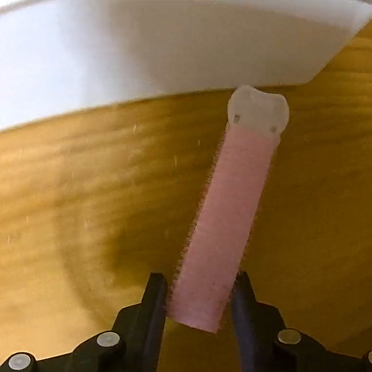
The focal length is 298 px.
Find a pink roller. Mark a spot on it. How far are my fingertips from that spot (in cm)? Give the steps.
Where the fingertips would meet: pixel (195, 283), depth ≈ 13.1 cm
Pink roller: pixel (229, 211), depth ≈ 10.8 cm
Ahead = object depth - fingertip depth = 10.8 - 13.1 = -2.3 cm
Right of the fingertips ≈ 1.2 cm
Down from the fingertips ≈ -3.2 cm
Total distance = √(ahead² + right² + down²) = √((-2.3)² + 1.2² + (-3.2)²) = 4.1 cm
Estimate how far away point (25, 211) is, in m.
0.12
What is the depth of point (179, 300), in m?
0.10
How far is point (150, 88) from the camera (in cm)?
13.8
